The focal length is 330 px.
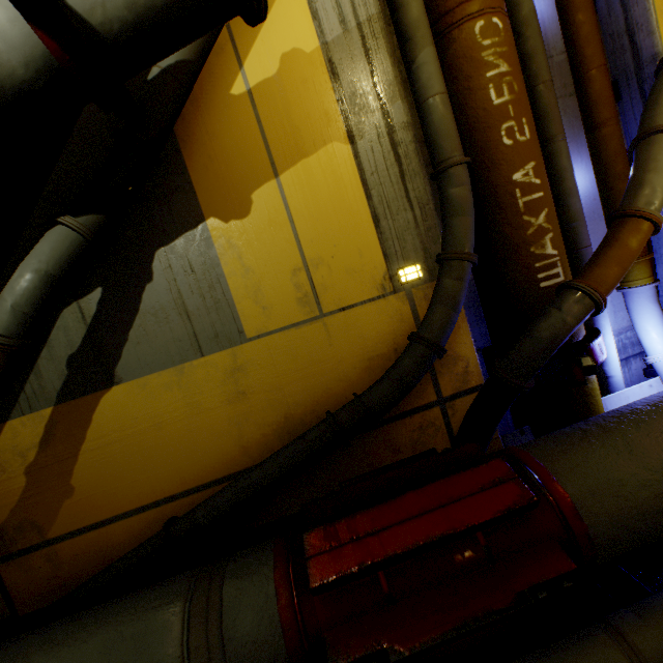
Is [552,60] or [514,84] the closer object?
[514,84]

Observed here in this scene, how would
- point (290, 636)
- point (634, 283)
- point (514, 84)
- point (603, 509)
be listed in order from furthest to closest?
point (634, 283) → point (514, 84) → point (603, 509) → point (290, 636)

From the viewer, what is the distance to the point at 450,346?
295cm

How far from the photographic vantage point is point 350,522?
190 centimetres

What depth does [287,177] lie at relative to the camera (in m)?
2.70

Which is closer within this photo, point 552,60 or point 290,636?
point 290,636

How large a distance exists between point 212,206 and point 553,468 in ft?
9.74

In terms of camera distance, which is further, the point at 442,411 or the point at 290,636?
the point at 442,411

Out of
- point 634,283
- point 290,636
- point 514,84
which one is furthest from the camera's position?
point 634,283

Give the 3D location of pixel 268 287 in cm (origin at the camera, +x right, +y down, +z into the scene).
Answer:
(-52, -36, 274)

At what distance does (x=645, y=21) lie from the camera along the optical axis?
3002 millimetres

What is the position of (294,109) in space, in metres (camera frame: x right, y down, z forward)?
(-0.30, -1.79, 2.67)

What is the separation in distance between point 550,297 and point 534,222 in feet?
2.07

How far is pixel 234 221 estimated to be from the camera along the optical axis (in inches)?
105

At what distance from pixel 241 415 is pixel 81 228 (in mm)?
1731

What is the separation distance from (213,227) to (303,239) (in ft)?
2.36

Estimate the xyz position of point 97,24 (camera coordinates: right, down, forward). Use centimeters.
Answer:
(-103, -136, 147)

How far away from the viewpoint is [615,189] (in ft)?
10.1

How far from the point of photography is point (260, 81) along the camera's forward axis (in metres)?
2.63

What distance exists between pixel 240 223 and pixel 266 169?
0.48 meters

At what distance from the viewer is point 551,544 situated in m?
1.72

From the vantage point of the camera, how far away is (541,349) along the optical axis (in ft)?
7.77

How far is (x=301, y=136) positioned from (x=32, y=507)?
12.1ft
